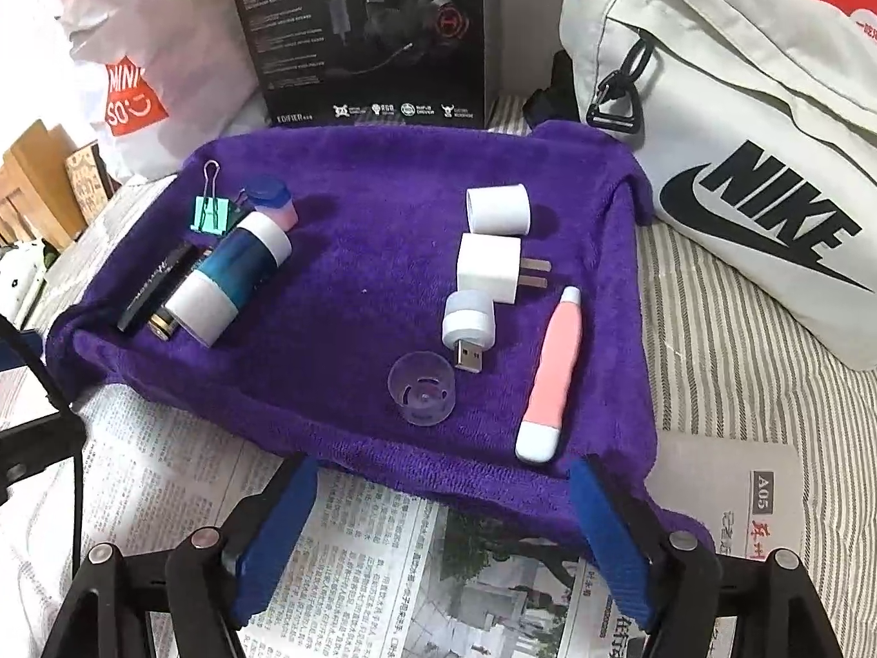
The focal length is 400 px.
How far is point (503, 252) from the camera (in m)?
0.178
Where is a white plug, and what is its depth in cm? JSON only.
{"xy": [491, 262], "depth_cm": 17.6}
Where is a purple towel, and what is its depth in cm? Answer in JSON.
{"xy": [294, 376], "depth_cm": 18.3}
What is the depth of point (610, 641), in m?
0.117
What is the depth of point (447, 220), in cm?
23.0
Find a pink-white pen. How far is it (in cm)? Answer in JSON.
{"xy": [541, 422], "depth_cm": 15.1}
